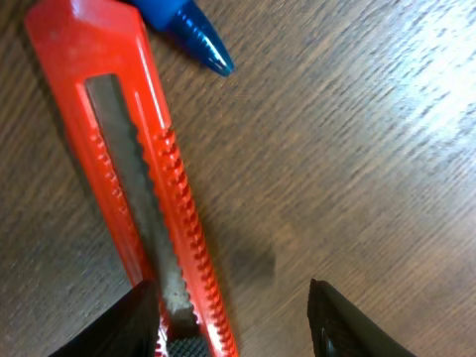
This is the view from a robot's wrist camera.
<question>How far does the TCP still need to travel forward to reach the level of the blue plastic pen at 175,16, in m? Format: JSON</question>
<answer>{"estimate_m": 0.005}</answer>
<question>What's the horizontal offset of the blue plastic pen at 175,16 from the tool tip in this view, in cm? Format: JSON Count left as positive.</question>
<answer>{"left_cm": 1.3}</answer>
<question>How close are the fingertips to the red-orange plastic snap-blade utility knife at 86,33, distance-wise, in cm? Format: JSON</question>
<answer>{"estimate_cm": 7.7}</answer>
